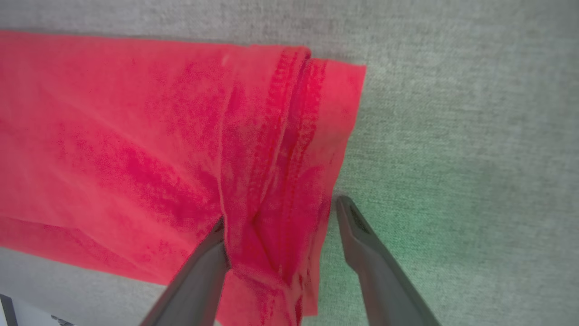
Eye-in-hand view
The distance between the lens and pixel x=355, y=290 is 4.3 inches.
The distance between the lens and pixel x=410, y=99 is 3.3 inches.
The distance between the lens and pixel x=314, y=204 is 3.5 inches.
